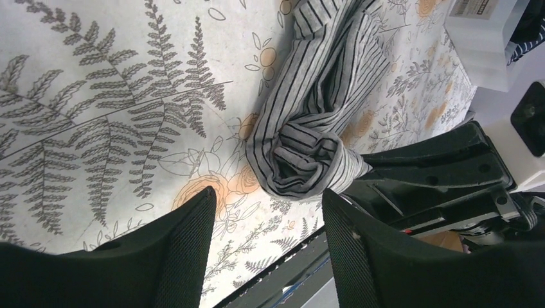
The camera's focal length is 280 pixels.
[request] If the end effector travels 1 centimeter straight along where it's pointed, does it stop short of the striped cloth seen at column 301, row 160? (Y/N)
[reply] Y.
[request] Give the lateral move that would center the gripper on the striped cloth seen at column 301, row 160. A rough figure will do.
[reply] Right: 2 centimeters.
